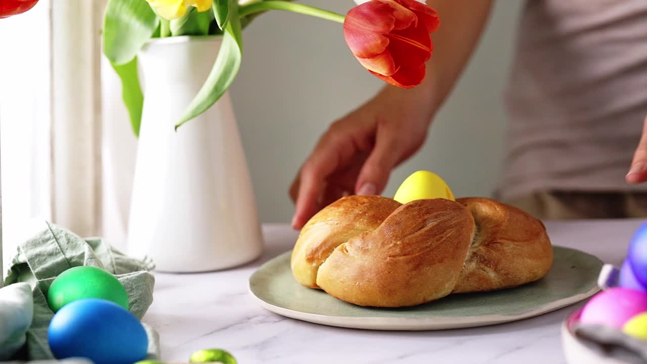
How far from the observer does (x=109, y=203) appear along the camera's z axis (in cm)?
95

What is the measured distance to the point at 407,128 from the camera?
1029 millimetres

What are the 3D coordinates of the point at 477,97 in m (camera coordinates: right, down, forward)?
(0.39, -0.22, 1.76)

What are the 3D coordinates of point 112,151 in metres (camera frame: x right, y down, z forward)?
(-0.28, -0.04, 0.93)

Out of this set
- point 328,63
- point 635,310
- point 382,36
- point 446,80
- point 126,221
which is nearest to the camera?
point 635,310

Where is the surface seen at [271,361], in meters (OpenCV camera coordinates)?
(-0.03, 0.12, 0.45)

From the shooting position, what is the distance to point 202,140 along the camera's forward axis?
0.68 m

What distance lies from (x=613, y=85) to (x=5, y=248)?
0.93 metres

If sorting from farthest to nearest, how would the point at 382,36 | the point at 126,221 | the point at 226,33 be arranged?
1. the point at 126,221
2. the point at 226,33
3. the point at 382,36

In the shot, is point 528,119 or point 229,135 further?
point 528,119

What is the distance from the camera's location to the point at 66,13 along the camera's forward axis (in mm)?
850

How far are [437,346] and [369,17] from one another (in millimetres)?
246

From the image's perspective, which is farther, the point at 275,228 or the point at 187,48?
the point at 275,228

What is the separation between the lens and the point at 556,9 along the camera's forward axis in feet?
3.79

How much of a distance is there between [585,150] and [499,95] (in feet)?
2.03

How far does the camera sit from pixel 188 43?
0.66 m

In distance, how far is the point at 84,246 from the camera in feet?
1.83

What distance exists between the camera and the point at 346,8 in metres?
1.69

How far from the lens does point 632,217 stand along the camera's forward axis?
3.70 ft

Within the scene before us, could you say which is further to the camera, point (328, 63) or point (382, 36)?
point (328, 63)

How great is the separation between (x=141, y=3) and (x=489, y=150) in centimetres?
128

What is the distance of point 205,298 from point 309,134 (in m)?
1.12

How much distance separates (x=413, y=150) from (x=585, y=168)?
0.32 m
